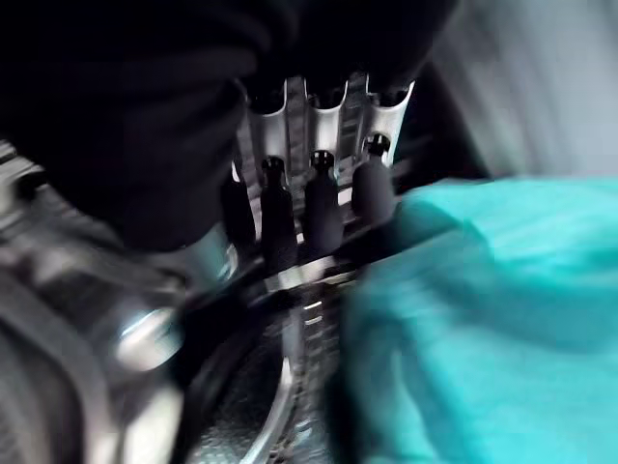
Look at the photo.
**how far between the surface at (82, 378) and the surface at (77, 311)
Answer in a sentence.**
The vector from the surface at (82, 378) to the surface at (77, 311) has a length of 3.2 centimeters.

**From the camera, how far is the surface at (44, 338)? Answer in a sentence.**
In this image, the depth of the surface at (44, 338) is roughly 14.2 centimeters.

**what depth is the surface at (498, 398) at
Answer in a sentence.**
The surface at (498, 398) is at a depth of 12.1 centimeters.

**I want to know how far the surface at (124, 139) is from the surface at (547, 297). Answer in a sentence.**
The Euclidean distance from the surface at (124, 139) to the surface at (547, 297) measures 15.7 centimeters.

